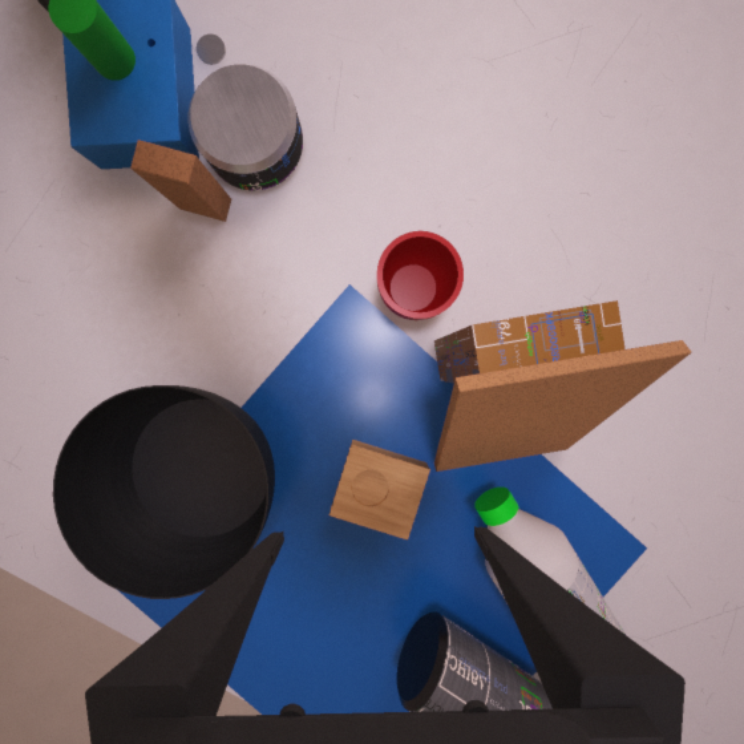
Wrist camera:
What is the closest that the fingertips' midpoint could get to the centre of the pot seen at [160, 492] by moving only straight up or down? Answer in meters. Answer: 0.152
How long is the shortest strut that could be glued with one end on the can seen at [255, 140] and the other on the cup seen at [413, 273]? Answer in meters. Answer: 0.112
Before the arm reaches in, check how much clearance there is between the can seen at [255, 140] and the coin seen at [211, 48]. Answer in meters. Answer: 0.035
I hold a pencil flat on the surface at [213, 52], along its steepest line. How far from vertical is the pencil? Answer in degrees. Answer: 90
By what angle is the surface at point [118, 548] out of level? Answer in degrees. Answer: 78
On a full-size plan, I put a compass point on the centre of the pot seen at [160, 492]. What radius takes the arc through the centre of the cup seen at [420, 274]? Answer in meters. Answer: 0.242
